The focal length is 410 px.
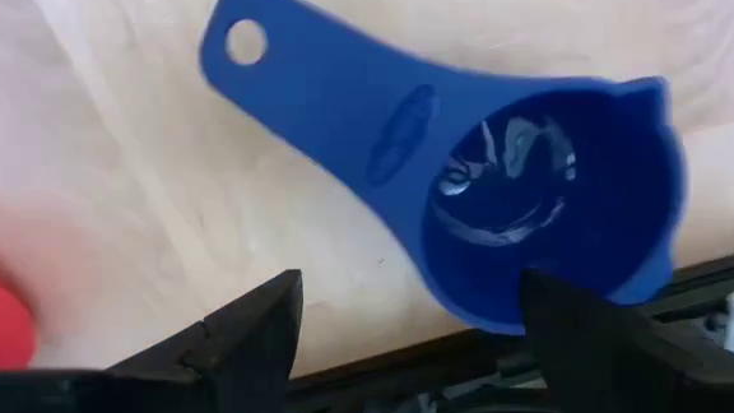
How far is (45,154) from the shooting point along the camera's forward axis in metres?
0.136

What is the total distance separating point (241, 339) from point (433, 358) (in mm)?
137

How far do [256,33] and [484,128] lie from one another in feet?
0.274

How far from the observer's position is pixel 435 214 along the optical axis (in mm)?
158

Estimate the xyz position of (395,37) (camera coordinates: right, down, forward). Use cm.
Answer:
(0.9, -5.5, 13.5)

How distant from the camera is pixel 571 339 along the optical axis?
81 mm

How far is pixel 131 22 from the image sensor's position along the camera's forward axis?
12.3 cm

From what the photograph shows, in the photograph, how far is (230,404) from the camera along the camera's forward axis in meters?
0.064

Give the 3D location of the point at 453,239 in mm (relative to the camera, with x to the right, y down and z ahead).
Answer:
(33, 13, 158)

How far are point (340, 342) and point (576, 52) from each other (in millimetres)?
150

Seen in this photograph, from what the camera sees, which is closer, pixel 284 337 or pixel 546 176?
pixel 284 337

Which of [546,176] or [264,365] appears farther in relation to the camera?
[546,176]

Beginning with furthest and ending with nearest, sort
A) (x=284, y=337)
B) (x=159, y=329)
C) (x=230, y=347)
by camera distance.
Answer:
(x=159, y=329) > (x=284, y=337) > (x=230, y=347)

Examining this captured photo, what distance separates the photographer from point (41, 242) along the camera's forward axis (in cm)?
14.8

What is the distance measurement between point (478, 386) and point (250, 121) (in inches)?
6.04

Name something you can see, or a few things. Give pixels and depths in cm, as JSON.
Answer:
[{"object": "dark purple-blue cup", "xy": [533, 199], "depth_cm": 15.8}]

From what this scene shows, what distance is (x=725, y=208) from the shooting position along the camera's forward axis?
182 millimetres

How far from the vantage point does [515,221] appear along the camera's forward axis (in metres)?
0.161
